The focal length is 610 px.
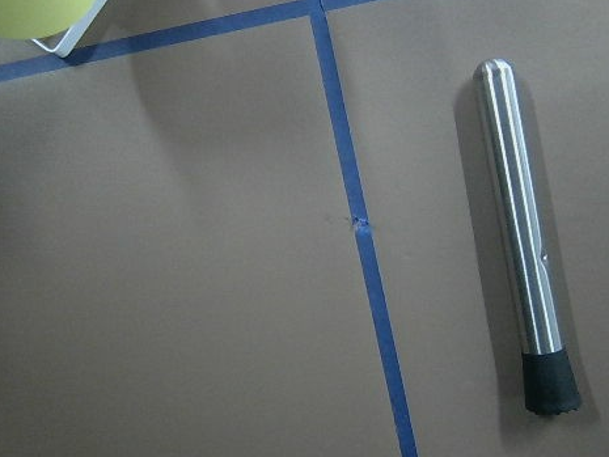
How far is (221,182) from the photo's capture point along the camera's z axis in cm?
37.1

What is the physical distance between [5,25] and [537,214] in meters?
0.289

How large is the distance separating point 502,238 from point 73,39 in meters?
0.279

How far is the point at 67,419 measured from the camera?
1.251ft

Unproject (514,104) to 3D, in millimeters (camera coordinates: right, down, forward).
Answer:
(120, -72, 346)

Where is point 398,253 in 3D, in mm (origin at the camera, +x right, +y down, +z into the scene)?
(57, 15, 369)

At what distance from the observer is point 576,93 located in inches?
14.20

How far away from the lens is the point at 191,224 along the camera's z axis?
0.373 metres

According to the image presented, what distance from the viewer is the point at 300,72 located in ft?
1.201

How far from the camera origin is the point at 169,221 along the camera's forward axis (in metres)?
0.373

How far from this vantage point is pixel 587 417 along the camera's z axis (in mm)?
370

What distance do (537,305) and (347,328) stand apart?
11.2 cm

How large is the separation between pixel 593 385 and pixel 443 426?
0.096m

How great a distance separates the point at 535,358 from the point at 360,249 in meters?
0.120

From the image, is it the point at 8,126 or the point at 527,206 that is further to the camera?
the point at 8,126

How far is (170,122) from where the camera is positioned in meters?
0.370

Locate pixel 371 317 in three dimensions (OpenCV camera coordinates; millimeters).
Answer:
(41, 55, 372)

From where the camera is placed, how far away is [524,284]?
349 millimetres

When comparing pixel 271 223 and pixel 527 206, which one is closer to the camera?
pixel 527 206
